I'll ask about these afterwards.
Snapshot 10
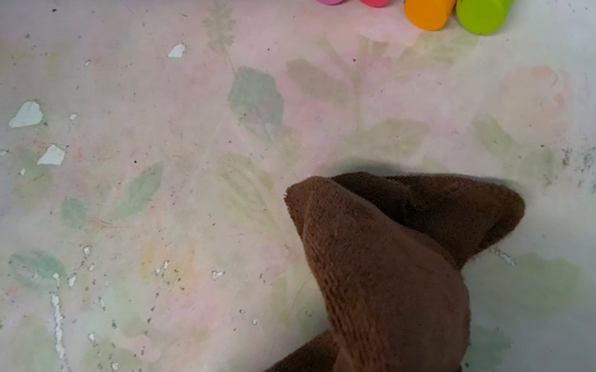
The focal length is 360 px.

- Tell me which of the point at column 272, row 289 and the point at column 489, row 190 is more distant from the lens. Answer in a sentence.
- The point at column 272, row 289 is the more distant one.
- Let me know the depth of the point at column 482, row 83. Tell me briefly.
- 19.6 cm or so.
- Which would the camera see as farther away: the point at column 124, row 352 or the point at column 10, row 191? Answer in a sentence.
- The point at column 10, row 191 is more distant.
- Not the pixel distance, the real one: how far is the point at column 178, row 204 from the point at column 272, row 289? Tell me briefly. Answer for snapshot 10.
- About 7.4 cm.
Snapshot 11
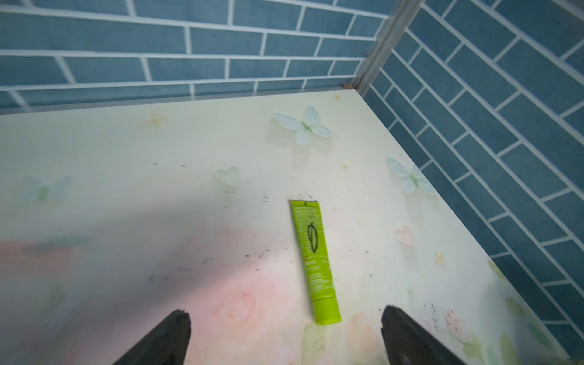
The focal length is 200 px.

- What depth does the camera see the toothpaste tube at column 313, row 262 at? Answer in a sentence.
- The depth is 24.9 cm.
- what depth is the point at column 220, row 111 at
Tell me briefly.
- Depth: 34.2 cm.
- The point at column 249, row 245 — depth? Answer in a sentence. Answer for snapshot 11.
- It's 25.3 cm away.
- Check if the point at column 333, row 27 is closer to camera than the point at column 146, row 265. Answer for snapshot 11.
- nope
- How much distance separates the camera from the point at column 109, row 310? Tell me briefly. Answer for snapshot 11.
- 18.8 cm, roughly.
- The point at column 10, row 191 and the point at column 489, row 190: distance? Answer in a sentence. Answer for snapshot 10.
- That's roughly 28.1 cm.
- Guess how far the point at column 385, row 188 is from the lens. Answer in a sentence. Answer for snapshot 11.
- It's roughly 37.5 cm from the lens.
